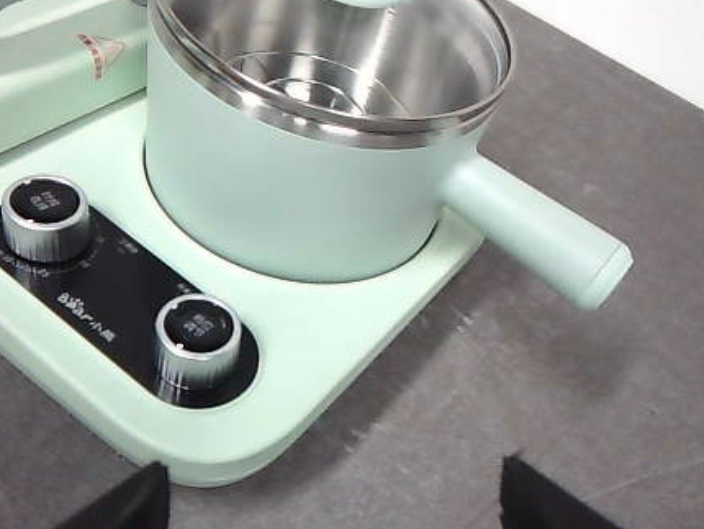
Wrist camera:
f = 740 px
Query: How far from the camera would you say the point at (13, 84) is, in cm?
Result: 33.2 centimeters
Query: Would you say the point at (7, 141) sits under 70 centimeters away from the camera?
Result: Yes
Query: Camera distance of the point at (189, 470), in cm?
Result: 27.0 centimeters
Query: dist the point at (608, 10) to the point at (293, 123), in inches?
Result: 20.3 inches
